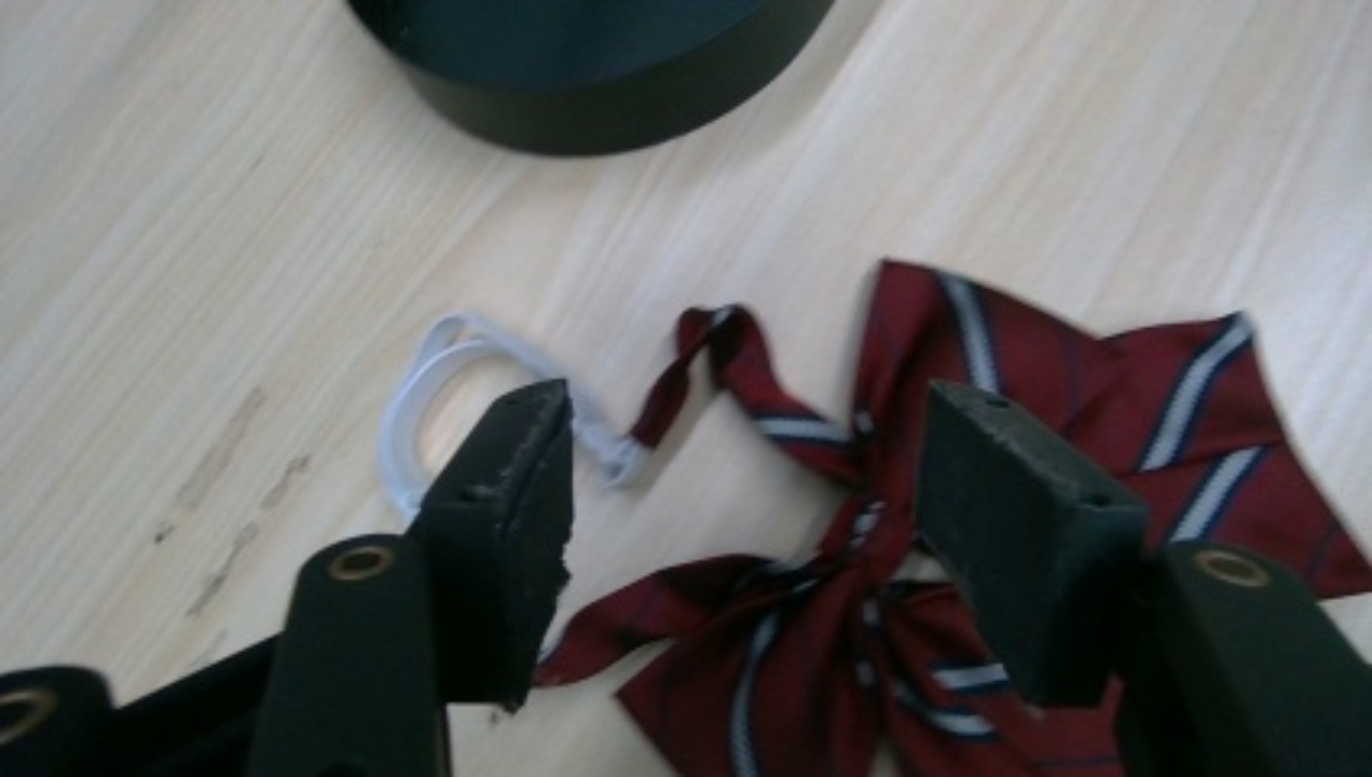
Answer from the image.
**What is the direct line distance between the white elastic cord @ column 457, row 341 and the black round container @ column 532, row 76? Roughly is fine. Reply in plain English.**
My estimate is 84 millimeters.

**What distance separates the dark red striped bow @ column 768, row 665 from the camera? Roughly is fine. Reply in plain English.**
149 millimeters, roughly.

